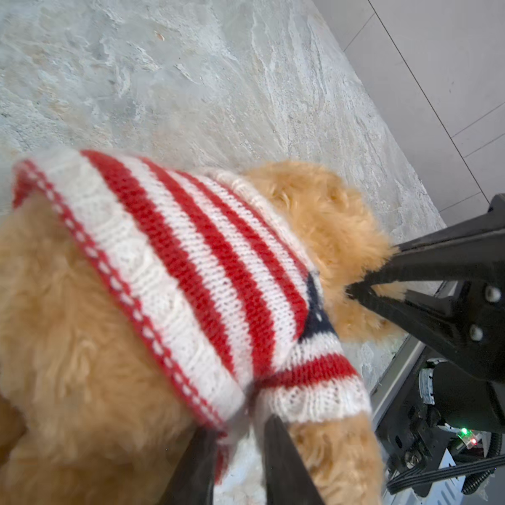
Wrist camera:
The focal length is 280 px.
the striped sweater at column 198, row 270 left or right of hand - left
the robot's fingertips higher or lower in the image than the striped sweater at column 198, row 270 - lower
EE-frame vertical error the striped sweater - up 0.045 metres
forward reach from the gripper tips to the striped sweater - 0.022 metres
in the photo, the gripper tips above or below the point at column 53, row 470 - above
